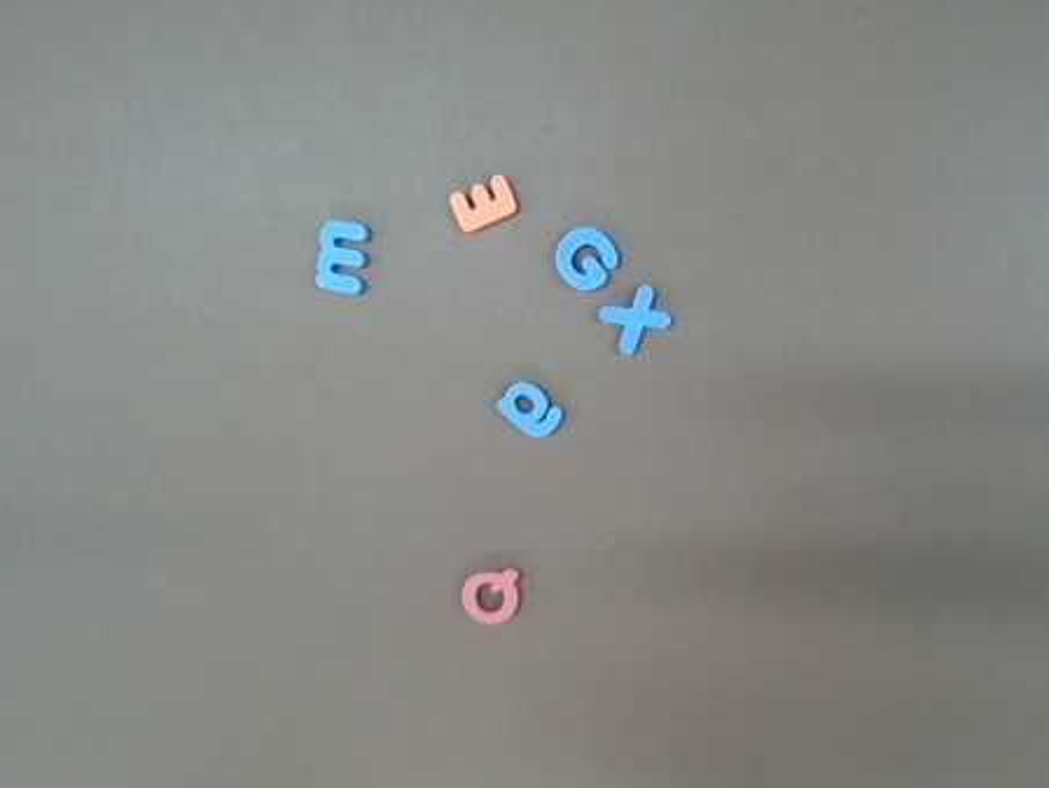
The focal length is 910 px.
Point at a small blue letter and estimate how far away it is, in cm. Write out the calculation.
Position in the image: (585, 272)
Edges: (564, 236), (607, 279)
Apparent size = sqrt((607 - 564)**2 + (279 - 236)**2) = 61 px
Physical size ~ 3.2 cm
Depth = focal length * physical size / apparent size = 910 * 3.2 / 61 = 47.7 cm
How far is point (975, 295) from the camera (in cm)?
48.7
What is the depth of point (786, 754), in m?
0.561
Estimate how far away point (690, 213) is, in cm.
48.1
